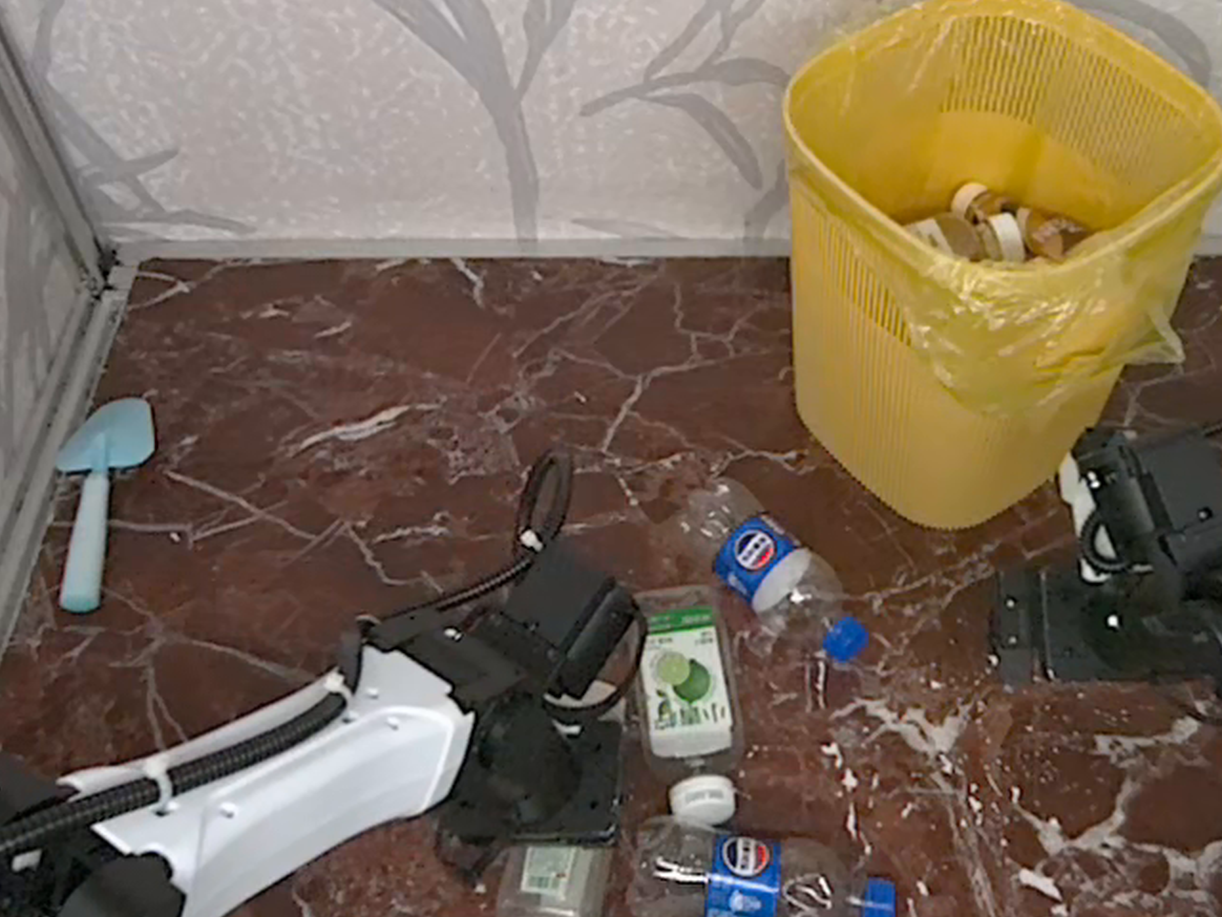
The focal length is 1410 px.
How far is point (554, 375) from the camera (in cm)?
116.3
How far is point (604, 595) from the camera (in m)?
0.736
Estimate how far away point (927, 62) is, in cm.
100.0
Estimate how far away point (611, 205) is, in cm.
125.2
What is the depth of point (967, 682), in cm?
98.0
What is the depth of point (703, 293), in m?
1.217
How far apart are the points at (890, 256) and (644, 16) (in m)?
0.373
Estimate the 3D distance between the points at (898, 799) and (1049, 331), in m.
0.334
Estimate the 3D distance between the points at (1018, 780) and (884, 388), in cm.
28.7
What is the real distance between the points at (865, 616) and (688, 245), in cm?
41.6
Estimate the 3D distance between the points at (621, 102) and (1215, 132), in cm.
48.6
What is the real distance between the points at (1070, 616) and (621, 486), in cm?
39.2
